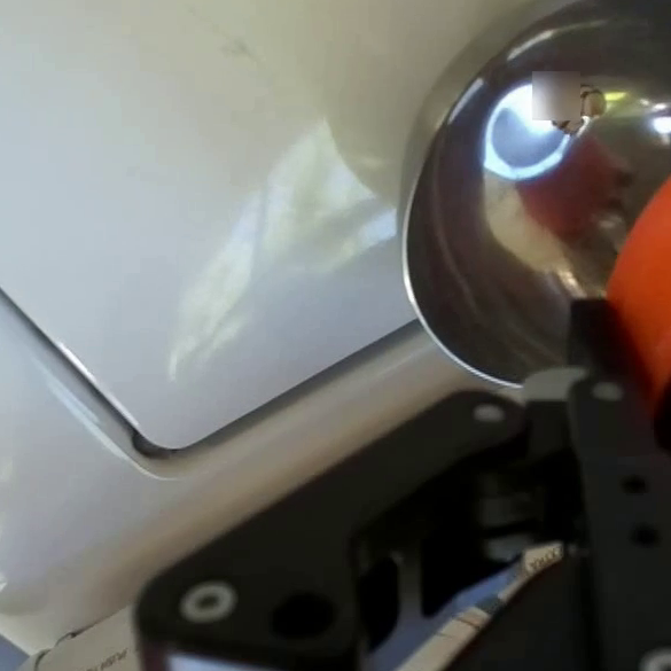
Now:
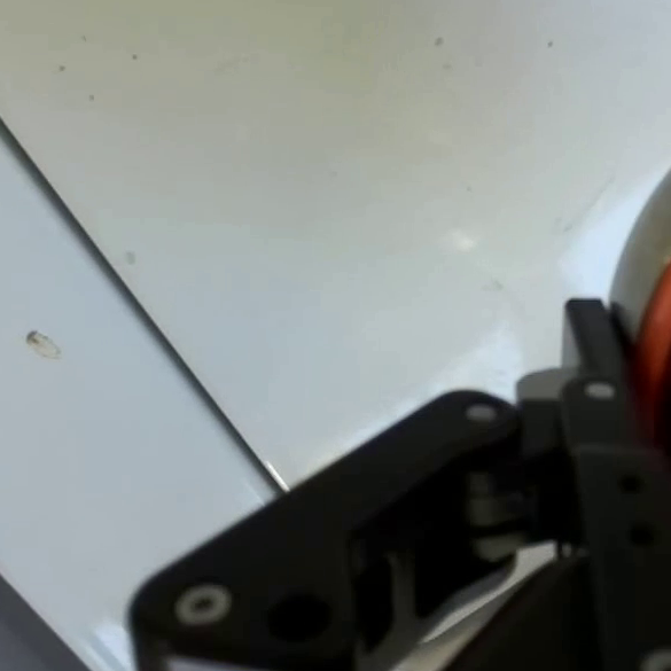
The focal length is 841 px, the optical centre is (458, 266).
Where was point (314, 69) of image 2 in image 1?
out of view
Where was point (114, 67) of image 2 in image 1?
out of view
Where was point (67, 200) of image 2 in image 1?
out of view
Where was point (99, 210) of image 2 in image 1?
out of view
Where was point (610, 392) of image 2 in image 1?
on the gripper
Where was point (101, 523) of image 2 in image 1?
out of view
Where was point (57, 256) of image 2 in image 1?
out of view
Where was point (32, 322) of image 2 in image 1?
out of view
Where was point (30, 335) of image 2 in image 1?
out of view
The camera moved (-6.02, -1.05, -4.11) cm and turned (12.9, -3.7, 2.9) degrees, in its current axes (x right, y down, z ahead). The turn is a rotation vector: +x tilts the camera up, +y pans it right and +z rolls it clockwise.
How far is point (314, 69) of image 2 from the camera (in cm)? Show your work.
Same point in image 1: out of view, so can't triangulate
Estimated depth ~ 25.8 cm
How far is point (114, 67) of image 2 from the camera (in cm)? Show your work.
Same point in image 1: out of view, so can't triangulate
Estimated depth ~ 24.6 cm
